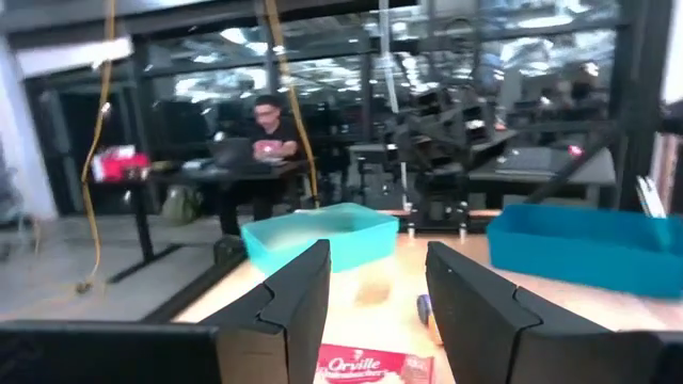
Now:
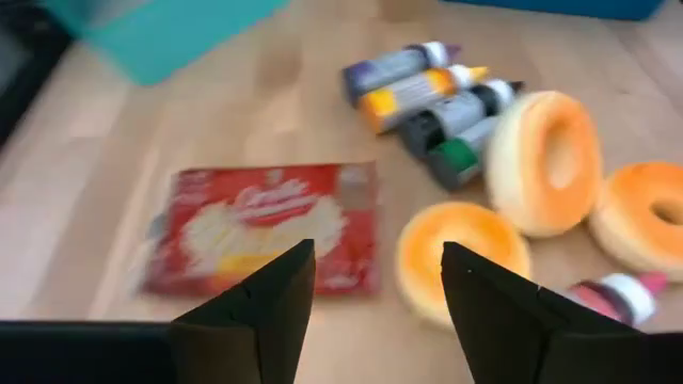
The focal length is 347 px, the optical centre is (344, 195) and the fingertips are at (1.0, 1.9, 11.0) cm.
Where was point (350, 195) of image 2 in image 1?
[413, 375]
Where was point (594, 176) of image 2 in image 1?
out of view
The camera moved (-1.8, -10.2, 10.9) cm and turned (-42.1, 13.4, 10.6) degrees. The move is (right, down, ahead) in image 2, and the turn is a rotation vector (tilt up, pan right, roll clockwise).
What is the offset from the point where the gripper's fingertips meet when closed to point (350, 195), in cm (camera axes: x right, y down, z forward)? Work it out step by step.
In image 1: (413, 375)
Lens distortion: small
With the camera's turn undone = (413, 375) rotated by (42.1, -13.4, -10.6) degrees = (331, 97)
Disparity in y = 97 − 195 = -98 px
Pixels from centre = 97 − 195 = -98 px
Depth = (focal length × move down − pixels from centre × move ahead) / disparity = (347 × (-10.2) − (-98) × 10.9) / (-98) = (-3539.4 − (-1068.2)) / (-98) = -2471.2 / (-98) = 25.2 cm
Right of the camera = (x − centre x) × depth / focal length = (350 − 344) × 25.2 / 347 = 0.4 cm
Down from the camera = (y − centre y) × depth / focal length = (195 − 195) × 25.2 / 347 = 0.0 cm
From the fingertips = (right, down, depth) − fingertips = (0.4, 0.0, 25.2) − (1.0, 1.9, 11.0) = (-0.6, -1.9, 14.2) cm
Between the fingers? no
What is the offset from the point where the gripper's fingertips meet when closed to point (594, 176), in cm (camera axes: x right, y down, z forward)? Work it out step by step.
In image 1: out of view, so can't triangulate
Depth by eye ≈ 22.6 cm
Right of the camera ≈ 16.5 cm
Down from the camera ≈ -1.3 cm
From the fingertips = (right, down, depth) − fingertips = (16.5, -1.3, 22.6) − (1.0, 1.9, 11.0) = (15.5, -3.2, 11.6) cm
Between the fingers? no
